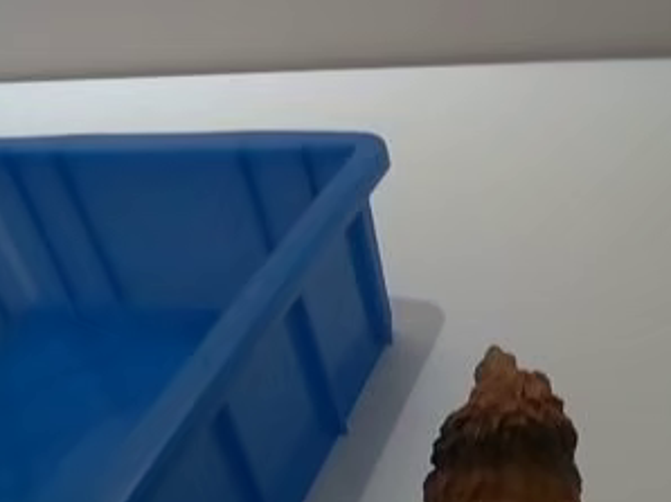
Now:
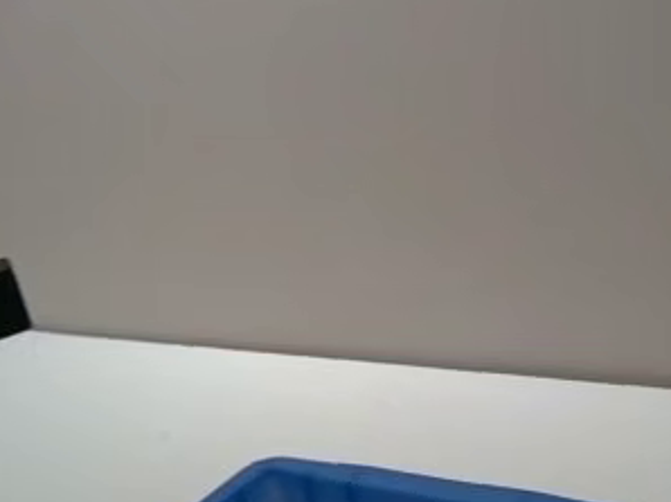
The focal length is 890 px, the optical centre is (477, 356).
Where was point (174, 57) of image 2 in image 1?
out of view
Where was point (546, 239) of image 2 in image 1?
out of view
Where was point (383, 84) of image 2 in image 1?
out of view
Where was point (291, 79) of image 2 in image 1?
out of view
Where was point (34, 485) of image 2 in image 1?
out of view
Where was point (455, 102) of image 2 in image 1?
out of view
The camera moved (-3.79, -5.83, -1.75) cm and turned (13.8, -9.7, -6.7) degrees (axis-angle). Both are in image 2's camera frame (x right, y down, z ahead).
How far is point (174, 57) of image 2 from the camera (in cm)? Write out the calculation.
Same point in image 1: out of view, so can't triangulate
Depth ≈ 63.8 cm
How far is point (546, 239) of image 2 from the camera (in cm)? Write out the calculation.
Same point in image 1: out of view, so can't triangulate
Depth ≈ 57.8 cm
